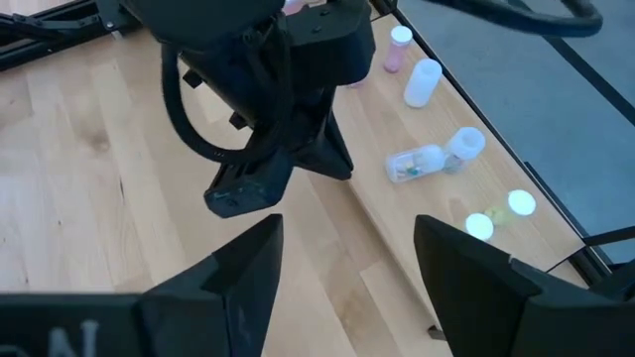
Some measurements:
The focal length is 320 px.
Rotating the image by a half turn, which half holds the toppled bottle at [422, 162], left or right?
left
If you stood beside the camera facing the same way as the lens, which side is the white bottle at [422, 81] on, right or left?
right
